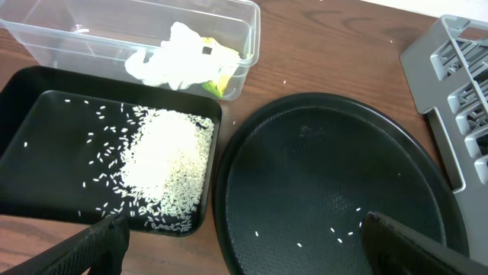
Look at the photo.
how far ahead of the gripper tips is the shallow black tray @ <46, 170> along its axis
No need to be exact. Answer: roughly 18 cm
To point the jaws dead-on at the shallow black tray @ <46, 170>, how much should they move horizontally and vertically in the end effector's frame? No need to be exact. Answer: left 25 cm, down 10 cm
